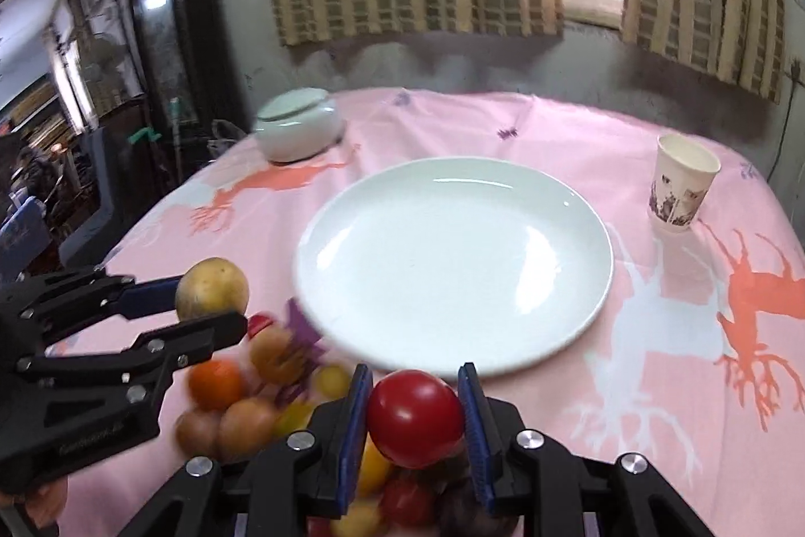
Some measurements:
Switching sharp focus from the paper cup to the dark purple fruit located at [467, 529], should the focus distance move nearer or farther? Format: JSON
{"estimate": "nearer"}
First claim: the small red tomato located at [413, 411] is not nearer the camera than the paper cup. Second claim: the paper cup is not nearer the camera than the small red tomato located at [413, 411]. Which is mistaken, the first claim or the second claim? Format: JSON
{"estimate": "the first claim"}
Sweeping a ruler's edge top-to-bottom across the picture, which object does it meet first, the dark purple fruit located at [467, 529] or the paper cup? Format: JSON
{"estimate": "the paper cup"}
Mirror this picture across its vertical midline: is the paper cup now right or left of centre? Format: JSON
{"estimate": "left"}
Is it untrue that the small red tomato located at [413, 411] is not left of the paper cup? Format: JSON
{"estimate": "yes"}
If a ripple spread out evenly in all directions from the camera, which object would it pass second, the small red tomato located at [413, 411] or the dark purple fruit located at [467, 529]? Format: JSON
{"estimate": "the dark purple fruit"}
